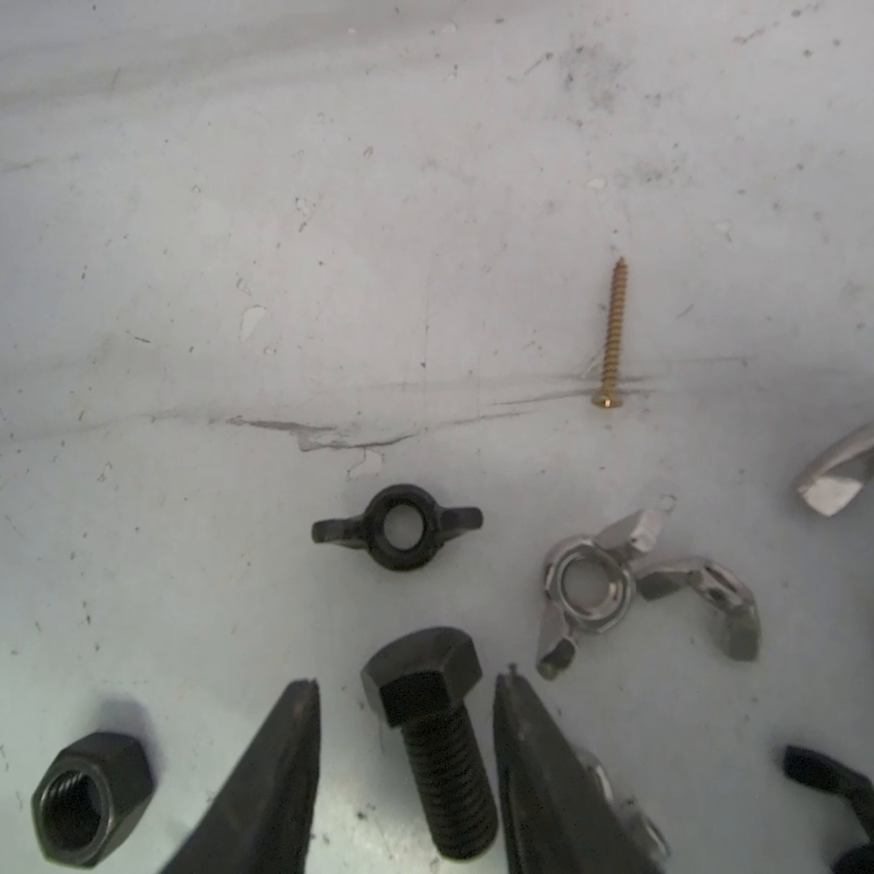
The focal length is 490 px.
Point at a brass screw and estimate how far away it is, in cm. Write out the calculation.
Pixel: (612, 333)
Endpoints: (607, 408), (613, 267)
Size in pixels = √((613 − 607)² + (408 − 267)²) = 141 px
Physical size ≈ 3.7 cm
Depth = focal length × physical size / size in pixels = 490 × 3.7 / 141 = 12.9 cm
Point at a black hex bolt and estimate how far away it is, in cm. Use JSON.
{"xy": [430, 741], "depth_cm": 10.1}
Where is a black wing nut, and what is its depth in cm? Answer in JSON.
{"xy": [396, 527], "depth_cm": 13.1}
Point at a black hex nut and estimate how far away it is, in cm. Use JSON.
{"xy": [90, 803], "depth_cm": 12.9}
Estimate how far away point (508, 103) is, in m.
0.15
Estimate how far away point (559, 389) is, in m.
0.13
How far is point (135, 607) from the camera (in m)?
0.14
